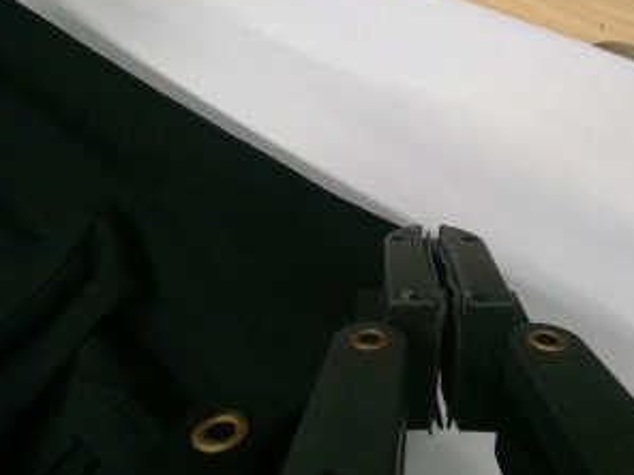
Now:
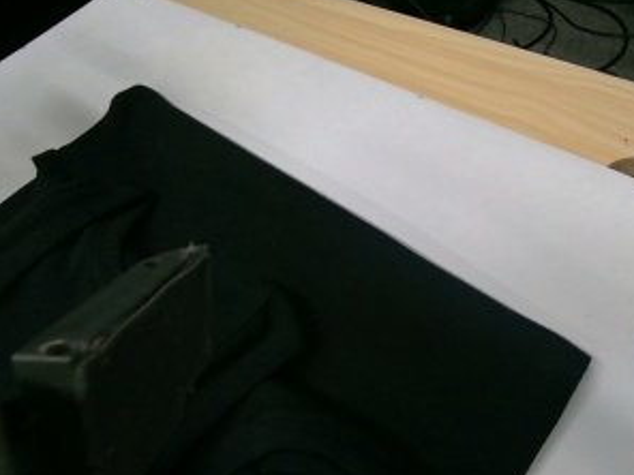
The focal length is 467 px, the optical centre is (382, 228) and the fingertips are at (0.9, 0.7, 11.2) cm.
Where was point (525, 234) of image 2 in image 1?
[505, 102]
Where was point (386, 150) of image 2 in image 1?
[367, 27]
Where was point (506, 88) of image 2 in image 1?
out of view
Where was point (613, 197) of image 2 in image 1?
[590, 69]
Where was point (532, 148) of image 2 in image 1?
[512, 25]
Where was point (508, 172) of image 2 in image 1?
[489, 47]
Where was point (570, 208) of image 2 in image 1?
[548, 79]
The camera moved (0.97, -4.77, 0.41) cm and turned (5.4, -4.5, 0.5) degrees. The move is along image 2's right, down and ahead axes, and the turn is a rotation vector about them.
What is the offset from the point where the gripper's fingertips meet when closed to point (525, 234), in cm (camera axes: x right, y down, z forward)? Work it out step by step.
Match in image 1: (505, 102)
Lens distortion: small
Without the rotation = (505, 102) rotated by (-5.4, 4.5, -0.5) degrees = (541, 145)
Shift in y = 145 - 234 = -89 px
Pixels from centre = 145 - 228 = -83 px
Depth = (focal length * move down - pixels from centre * move ahead) / shift = (467 * (-4.77) - (-83) * 0.41) / (-89) = (-2227.59 - (-34.03)) / (-89) = -2193.56 / (-89) = 24.6 cm
Right of the camera = (x - centre x) * depth / focal length = (525 - 382) * 24.6 / 467 = 7.5 cm
Down from the camera = (y - centre y) * depth / focal length = (234 - 228) * 24.6 / 467 = 0.3 cm
Offset = (right, down, depth) - fingertips = (7.5, 0.3, 24.6) - (0.9, 0.7, 11.2) = (6.6, -0.4, 13.4) cm
Is that point where the fingertips would close? no
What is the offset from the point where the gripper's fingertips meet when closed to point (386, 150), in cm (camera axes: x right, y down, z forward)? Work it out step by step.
Match in image 1: (367, 27)
Lens distortion: small
Without the rotation = (367, 27) rotated by (-5.4, 4.5, -0.5) degrees = (402, 77)
Shift in y = 77 - 150 = -73 px
Pixels from centre = 77 - 228 = -151 px
Depth = (focal length * move down - pixels from centre * move ahead) / shift = (467 * (-4.77) - (-151) * 0.41) / (-73) = (-2227.59 - (-61.91)) / (-73) = -2165.68 / (-73) = 29.7 cm
Right of the camera = (x - centre x) * depth / focal length = (386 - 382) * 29.7 / 467 = 0.3 cm
Down from the camera = (y - centre y) * depth / focal length = (150 - 228) * 29.7 / 467 = -5.0 cm
Offset = (right, down, depth) - fingertips = (0.3, -5.0, 29.7) - (0.9, 0.7, 11.2) = (-0.6, -5.7, 18.5) cm
Is that point where the fingertips would close? no
